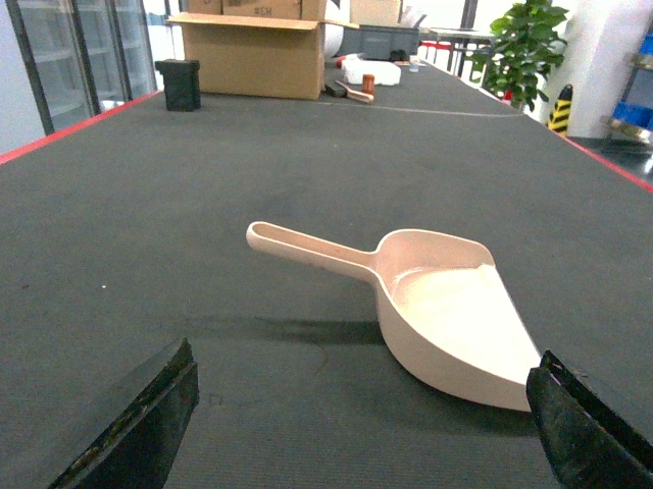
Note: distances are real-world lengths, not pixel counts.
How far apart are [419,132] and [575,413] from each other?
3.672ft

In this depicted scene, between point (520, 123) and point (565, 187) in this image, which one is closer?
point (565, 187)

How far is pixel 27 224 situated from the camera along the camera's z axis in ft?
1.856

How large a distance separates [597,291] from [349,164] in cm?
52.5

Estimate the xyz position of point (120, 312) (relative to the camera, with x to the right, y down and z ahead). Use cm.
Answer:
(-21.9, 5.9, 41.5)

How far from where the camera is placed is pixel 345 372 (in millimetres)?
362

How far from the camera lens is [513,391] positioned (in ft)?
1.045

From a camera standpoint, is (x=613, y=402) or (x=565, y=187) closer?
(x=613, y=402)

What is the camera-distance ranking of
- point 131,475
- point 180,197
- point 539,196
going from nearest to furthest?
point 131,475, point 180,197, point 539,196

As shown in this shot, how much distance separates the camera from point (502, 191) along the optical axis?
787 mm

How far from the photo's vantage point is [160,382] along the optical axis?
0.084 m

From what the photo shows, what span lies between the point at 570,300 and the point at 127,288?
505 mm

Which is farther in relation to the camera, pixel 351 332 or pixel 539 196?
pixel 539 196

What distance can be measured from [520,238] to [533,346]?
259mm

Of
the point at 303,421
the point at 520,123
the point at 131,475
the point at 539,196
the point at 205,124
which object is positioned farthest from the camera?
the point at 520,123

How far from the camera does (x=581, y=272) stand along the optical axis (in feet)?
1.751

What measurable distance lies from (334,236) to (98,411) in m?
0.512

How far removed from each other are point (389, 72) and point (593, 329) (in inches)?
65.23

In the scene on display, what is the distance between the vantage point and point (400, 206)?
0.695 meters

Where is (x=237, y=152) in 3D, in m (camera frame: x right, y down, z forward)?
(-0.217, -0.224, 0.897)

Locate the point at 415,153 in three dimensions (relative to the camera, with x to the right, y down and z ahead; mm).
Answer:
(187, -238, 967)

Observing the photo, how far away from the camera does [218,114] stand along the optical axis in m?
1.182

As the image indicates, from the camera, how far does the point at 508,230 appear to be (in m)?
0.636
